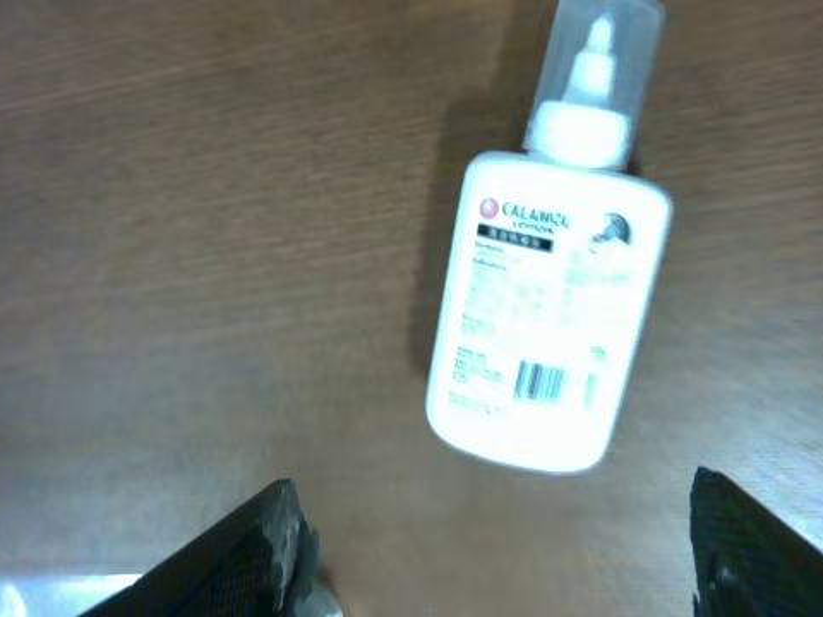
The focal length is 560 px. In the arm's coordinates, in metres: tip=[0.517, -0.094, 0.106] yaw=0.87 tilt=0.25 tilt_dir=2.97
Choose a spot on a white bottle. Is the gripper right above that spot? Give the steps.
White bottle: pixel (559, 221)
Where the gripper would land: (506, 365)
Error right in the image ~ 0.014 m
Error up in the image ~ 0.043 m
Image right, in the arm's axes = (cos(yaw), sin(yaw)) = (cos(0.87), sin(0.87)) = (0.645, 0.764)
Image up, in the arm's axes = (-sin(yaw), cos(yaw)) = (-0.764, 0.645)
Move = error right * image right + error up * image up = 0.014 * (0.645, 0.764) + 0.043 * (-0.764, 0.645) = (-0.024, 0.038) m
Target = tip + move = (0.517, -0.094) + (-0.024, 0.038) = (0.493, -0.056) m
Distance to move = sqrt((-0.024)**2 + 0.038**2) = 0.045 m
Lined up (within 0.02 m)? 0.045 >= 0.02, so no
